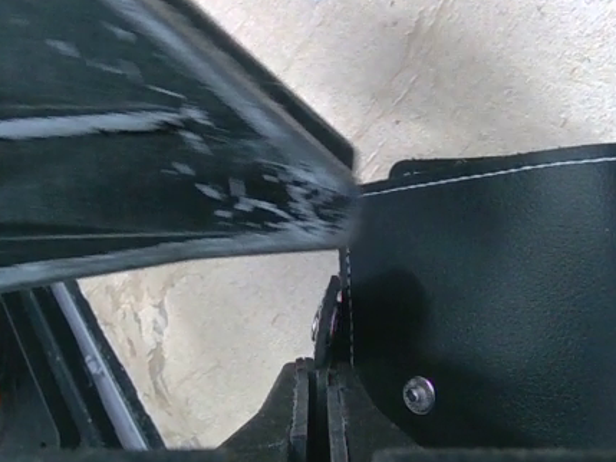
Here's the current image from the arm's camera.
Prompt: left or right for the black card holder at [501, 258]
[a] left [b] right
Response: b

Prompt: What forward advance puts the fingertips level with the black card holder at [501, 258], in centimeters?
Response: 0.7 centimeters

